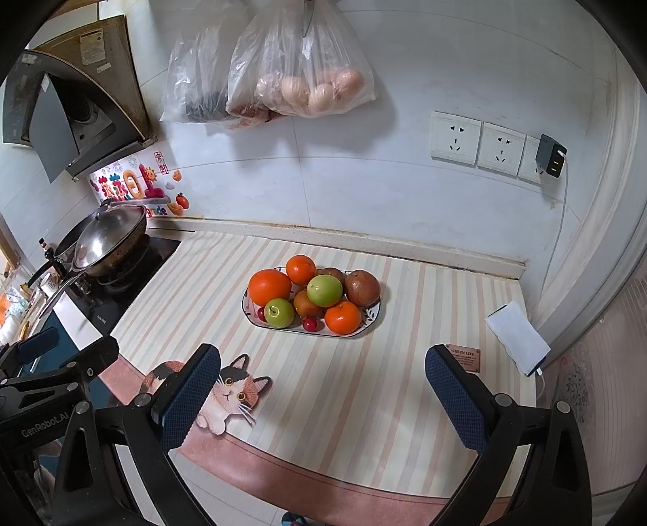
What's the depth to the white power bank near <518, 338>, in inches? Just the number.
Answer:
14.5
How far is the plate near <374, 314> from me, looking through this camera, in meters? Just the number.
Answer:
0.448
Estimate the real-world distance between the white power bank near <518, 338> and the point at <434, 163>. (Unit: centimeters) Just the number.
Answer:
37.6
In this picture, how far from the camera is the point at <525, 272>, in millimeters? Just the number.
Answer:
463
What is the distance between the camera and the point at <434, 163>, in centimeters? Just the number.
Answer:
39.7
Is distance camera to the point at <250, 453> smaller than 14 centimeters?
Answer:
no
